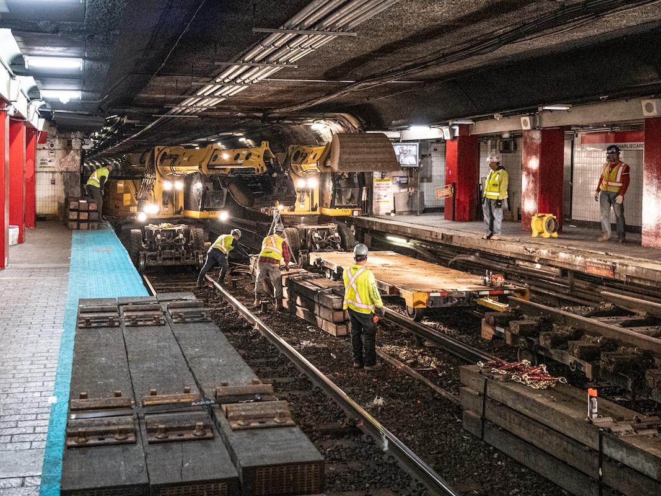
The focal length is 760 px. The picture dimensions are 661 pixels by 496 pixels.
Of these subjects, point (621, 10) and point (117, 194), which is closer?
point (621, 10)

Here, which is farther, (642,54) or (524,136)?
(524,136)

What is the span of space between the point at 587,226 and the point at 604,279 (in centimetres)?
664

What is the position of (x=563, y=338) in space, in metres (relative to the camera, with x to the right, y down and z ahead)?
(2.49, 0.97, 8.10)

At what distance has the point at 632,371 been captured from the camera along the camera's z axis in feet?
23.6

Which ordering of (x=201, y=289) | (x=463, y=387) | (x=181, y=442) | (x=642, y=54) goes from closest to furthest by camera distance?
(x=181, y=442) < (x=463, y=387) < (x=642, y=54) < (x=201, y=289)

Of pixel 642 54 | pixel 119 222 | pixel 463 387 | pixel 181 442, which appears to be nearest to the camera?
pixel 181 442

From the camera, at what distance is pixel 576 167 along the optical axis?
62.8ft

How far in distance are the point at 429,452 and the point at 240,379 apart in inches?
98.3

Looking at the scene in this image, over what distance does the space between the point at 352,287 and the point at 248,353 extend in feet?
6.22

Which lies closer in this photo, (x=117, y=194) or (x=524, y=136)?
(x=524, y=136)

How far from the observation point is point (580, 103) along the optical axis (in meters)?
13.6

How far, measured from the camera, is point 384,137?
1473cm

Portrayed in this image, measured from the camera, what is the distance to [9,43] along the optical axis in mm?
11047

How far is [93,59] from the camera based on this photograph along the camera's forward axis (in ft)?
39.2

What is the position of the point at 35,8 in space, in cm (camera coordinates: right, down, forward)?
(-330, -267, 857)

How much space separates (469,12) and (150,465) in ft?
25.5

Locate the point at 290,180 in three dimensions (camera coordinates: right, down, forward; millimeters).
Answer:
(-1032, -1752, 19893)

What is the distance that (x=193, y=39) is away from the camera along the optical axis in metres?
11.4

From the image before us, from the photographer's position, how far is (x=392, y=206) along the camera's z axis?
22756 mm

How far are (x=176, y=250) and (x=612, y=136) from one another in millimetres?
10343

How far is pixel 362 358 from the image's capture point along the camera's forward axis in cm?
925

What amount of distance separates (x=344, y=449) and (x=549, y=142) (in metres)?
11.5
